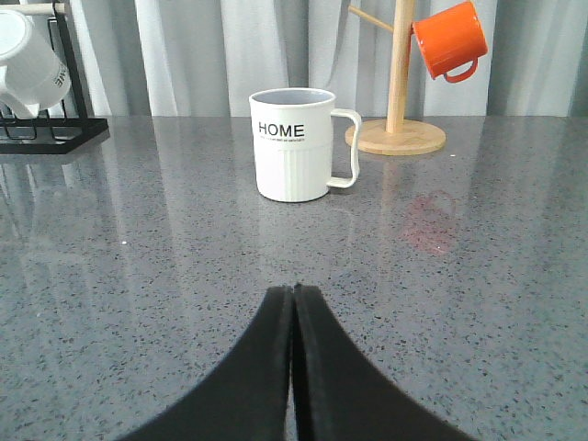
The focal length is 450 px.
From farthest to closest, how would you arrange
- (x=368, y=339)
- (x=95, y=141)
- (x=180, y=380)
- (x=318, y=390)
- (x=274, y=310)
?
(x=95, y=141), (x=368, y=339), (x=180, y=380), (x=274, y=310), (x=318, y=390)

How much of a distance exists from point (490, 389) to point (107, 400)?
0.657 feet

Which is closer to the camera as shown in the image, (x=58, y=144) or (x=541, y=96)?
(x=58, y=144)

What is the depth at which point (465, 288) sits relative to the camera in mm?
317

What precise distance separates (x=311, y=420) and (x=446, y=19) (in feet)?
1.818

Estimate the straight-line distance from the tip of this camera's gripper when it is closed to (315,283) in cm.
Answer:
21.0

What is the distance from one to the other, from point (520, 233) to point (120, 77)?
67.0cm

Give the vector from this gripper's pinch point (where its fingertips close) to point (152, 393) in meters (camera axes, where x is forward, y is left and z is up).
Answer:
(0.126, 0.076, -0.066)

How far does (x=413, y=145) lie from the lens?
56.2 cm

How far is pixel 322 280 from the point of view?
0.328 metres

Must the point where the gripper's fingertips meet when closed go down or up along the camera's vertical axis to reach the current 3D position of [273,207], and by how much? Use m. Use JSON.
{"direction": "up", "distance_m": 0.035}

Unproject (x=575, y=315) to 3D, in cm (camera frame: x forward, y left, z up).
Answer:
(29.1, -18.1, -6.7)

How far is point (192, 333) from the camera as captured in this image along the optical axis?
0.283 m

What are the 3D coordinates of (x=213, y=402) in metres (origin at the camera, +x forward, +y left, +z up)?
(0.068, 0.012, -0.029)

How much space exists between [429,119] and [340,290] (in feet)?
1.552

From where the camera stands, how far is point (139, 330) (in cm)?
28.7

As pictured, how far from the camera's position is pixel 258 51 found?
0.712 meters

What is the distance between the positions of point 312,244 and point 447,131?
1.213 ft

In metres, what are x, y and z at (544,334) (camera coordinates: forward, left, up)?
(0.276, -0.153, -0.075)

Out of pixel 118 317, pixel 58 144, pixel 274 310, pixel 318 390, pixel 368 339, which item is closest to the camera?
pixel 318 390

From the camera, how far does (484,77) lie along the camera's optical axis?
0.691m

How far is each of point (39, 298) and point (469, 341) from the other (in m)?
0.285

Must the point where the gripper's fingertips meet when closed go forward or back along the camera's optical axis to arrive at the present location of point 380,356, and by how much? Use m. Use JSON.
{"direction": "forward", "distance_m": 0.144}

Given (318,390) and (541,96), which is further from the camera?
(541,96)

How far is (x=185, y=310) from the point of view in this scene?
0.302 meters

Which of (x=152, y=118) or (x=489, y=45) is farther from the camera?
(x=152, y=118)

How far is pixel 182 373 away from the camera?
0.833 ft
